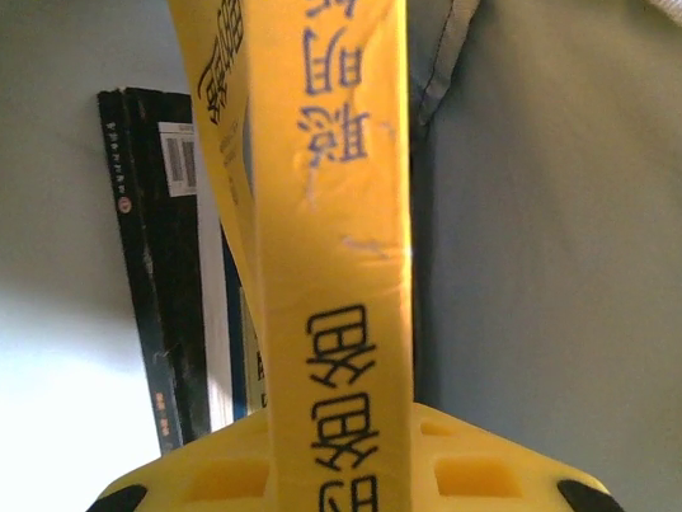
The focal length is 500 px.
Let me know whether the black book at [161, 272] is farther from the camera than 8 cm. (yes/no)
yes

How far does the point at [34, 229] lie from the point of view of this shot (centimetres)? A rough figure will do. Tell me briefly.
It's roughly 18 cm from the lens.

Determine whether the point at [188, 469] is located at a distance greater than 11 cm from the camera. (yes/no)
no

